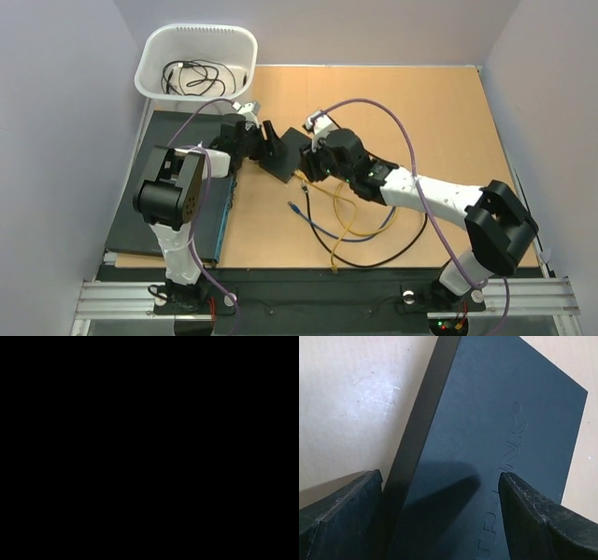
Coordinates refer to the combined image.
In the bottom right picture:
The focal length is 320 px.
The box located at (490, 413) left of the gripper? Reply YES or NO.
NO
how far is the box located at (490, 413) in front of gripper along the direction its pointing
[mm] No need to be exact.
Something like 28 mm.
